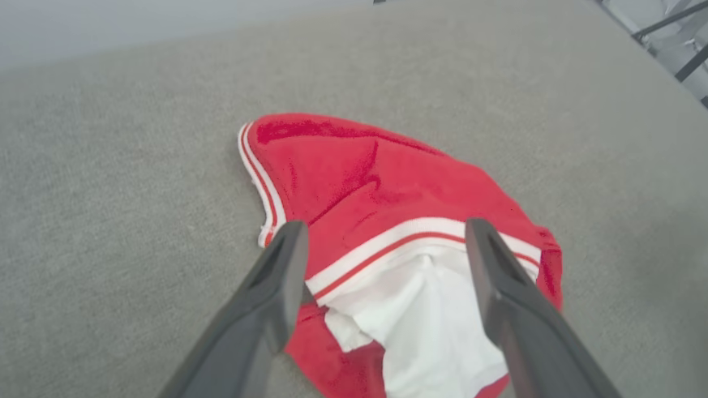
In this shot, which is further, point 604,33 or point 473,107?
point 604,33

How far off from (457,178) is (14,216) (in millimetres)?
273

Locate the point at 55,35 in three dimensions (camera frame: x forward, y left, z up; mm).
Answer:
(508, 368, 203)

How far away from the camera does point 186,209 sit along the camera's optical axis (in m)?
0.27

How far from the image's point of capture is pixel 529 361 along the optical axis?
6.5 cm

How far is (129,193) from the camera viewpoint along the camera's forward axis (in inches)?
10.58

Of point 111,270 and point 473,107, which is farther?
point 473,107

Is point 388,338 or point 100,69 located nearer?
point 388,338

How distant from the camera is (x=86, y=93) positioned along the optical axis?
0.32m

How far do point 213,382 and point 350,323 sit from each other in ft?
0.48

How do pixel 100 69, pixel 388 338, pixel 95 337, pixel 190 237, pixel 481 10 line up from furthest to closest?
1. pixel 481 10
2. pixel 100 69
3. pixel 190 237
4. pixel 95 337
5. pixel 388 338

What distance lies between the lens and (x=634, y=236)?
333 millimetres

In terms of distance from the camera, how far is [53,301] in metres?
0.23

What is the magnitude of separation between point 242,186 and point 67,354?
134 mm

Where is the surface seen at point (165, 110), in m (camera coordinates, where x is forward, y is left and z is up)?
(0.314, 0.143, 0.067)

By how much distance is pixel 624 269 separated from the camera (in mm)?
313

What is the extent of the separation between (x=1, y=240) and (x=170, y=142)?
11.2 centimetres

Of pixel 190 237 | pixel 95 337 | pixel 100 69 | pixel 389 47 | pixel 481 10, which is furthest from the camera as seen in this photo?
pixel 481 10

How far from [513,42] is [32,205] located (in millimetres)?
472

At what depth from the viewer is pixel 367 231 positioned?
23.0 cm

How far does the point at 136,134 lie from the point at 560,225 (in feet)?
1.10

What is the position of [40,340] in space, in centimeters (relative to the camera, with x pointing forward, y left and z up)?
(21.8, 16.4, -7.4)

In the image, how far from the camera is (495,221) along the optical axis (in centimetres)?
24.2
